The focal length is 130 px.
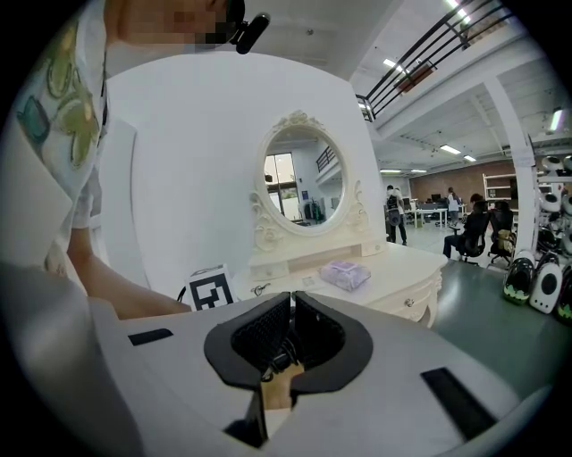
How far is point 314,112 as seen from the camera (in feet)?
2.249

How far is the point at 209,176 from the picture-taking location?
0.662 m

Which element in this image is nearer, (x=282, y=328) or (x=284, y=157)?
(x=282, y=328)

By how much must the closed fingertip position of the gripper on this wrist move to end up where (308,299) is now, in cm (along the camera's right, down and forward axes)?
(2.0, -0.2, -1.7)

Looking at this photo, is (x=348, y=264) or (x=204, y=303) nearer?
(x=204, y=303)

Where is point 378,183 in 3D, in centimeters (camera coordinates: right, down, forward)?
(58.0, -28.8, 77.3)

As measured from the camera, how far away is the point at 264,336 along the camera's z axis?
0.069 meters

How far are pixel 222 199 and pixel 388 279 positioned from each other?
0.845 m

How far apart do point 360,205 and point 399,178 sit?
5263mm

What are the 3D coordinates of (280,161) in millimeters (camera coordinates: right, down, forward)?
(-266, -1812, 3473)

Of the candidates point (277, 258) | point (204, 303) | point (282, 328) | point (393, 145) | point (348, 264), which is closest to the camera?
point (282, 328)

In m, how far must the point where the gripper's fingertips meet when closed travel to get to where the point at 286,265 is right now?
0.514

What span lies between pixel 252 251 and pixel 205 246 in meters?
0.276

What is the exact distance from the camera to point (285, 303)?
9.3 centimetres

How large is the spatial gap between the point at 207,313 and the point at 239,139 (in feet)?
2.768

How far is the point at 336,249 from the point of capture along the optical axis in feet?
2.082

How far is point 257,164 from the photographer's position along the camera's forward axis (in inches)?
26.11

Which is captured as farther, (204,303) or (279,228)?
(279,228)

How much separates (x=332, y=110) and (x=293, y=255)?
94.2 cm

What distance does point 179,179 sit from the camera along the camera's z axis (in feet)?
2.103

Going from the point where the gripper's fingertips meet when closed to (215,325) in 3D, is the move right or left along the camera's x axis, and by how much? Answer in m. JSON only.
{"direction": "left", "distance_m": 0.032}

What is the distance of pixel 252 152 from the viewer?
2.218 ft

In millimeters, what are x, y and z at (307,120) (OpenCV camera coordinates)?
(101, -602, 645)

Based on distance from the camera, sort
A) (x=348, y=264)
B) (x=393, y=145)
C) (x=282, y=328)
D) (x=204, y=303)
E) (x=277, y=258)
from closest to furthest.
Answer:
(x=282, y=328)
(x=204, y=303)
(x=348, y=264)
(x=277, y=258)
(x=393, y=145)

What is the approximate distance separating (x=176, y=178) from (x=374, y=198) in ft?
4.005

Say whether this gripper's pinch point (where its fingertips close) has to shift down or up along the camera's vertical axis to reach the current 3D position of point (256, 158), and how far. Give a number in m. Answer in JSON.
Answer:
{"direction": "up", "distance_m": 0.424}

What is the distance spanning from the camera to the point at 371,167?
0.762 meters
